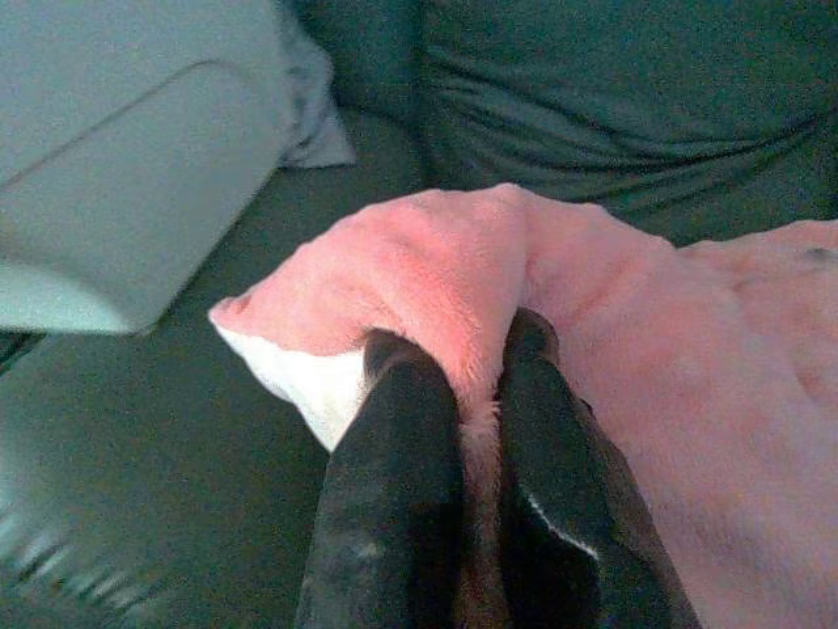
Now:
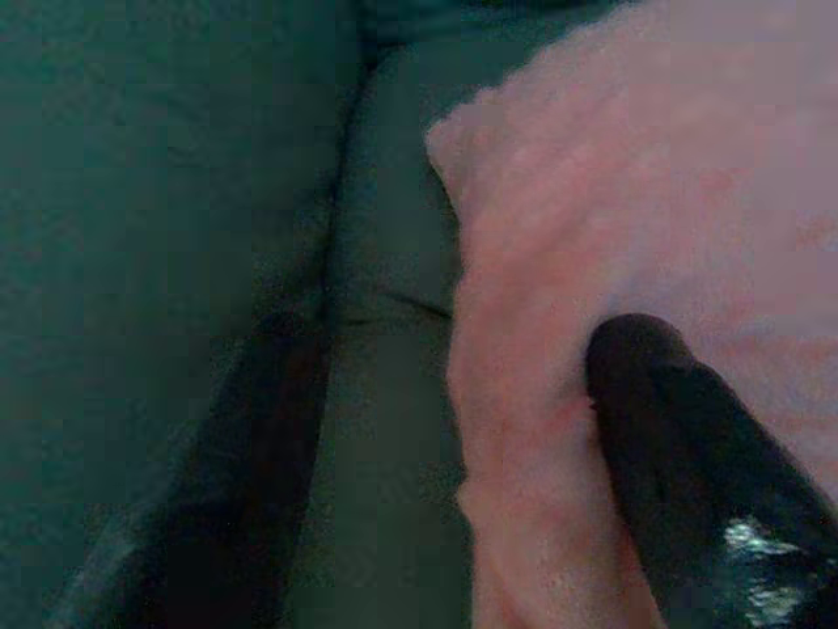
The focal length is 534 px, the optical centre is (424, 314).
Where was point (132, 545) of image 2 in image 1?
on the gripper
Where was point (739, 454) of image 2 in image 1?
on the gripper
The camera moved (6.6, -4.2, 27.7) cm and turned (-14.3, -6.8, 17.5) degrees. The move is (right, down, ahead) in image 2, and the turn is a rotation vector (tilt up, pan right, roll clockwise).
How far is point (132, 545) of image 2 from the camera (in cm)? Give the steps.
Match in image 1: it moves with the camera, so can't triangulate
Depth ≈ 5.5 cm
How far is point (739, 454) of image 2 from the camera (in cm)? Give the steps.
Match in image 1: it moves with the camera, so can't triangulate
Depth ≈ 6.2 cm
